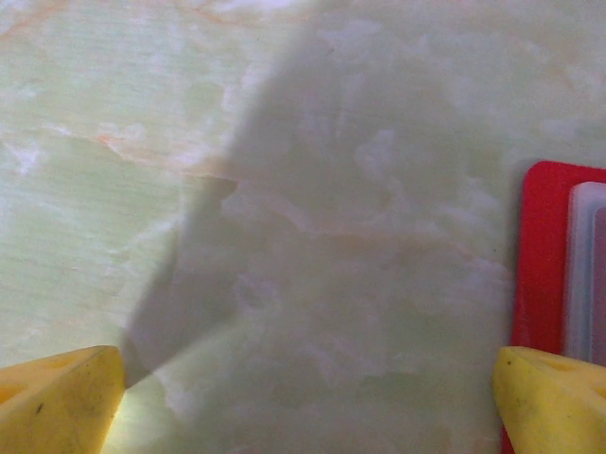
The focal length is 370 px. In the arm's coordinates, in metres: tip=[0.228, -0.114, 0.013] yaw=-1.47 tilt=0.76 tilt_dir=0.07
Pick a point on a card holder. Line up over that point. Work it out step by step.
Card holder: pixel (542, 256)
Spot straight below the gripper: (307, 342)
Offset right in the picture ≈ 0.061 m
Offset up in the picture ≈ 0.023 m
Picture right, in the arm's axes = (cos(yaw), sin(yaw)) = (cos(-1.47), sin(-1.47)) = (0.101, -0.995)
Picture up, in the arm's axes = (-sin(yaw), cos(yaw)) = (0.995, 0.101)
Move = offset right × picture right + offset up × picture up = 0.061 × (0.101, -0.995) + 0.023 × (0.995, 0.101) = (0.029, -0.058) m
Target = tip + move = (0.228, -0.114) + (0.029, -0.058) = (0.257, -0.172) m
Distance to move = √(0.029² + (-0.058)²) = 0.065 m
Lined up before the move (within 0.02 m)? 0.065 ≥ 0.02, so no
